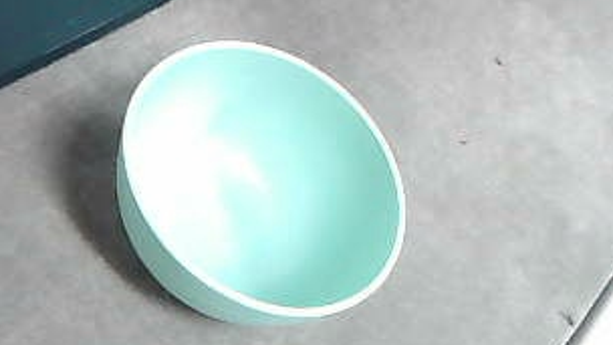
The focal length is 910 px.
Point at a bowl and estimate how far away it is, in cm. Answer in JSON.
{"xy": [263, 176], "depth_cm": 42.3}
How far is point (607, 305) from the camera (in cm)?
48.3
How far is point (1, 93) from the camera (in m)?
0.38
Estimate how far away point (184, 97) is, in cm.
37.9
